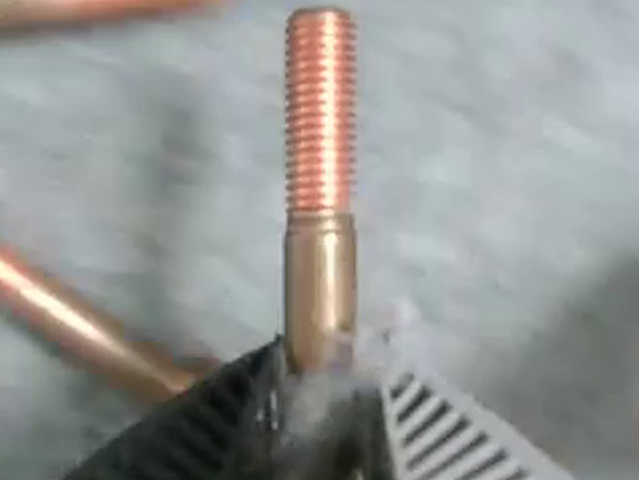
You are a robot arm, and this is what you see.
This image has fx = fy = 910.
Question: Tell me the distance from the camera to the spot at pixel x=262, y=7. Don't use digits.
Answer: Sixteen centimetres

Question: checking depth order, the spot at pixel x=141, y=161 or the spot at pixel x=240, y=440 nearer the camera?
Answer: The spot at pixel x=240, y=440

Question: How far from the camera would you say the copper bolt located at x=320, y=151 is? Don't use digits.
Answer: Twelve centimetres

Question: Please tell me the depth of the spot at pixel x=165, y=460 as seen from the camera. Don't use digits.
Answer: Ten centimetres

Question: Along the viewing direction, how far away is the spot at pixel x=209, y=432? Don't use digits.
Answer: Eleven centimetres

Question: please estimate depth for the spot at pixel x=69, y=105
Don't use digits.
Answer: Sixteen centimetres

